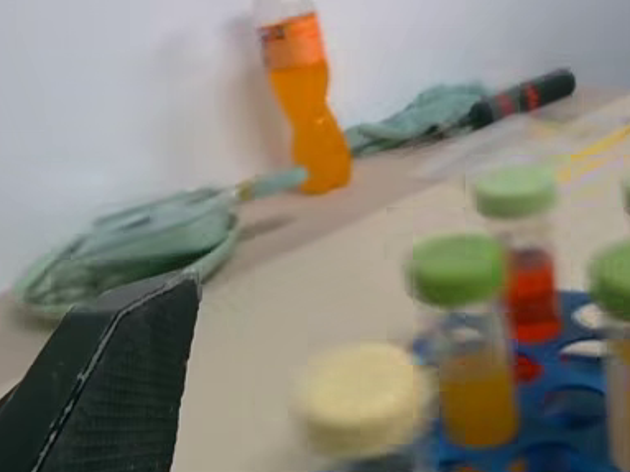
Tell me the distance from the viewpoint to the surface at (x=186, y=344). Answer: 10 cm.
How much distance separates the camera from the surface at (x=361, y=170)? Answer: 74 cm.
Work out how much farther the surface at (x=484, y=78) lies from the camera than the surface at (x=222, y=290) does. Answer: 35 cm.
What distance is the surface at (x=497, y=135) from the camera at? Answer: 73 cm.
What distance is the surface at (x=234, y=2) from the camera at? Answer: 68 cm.
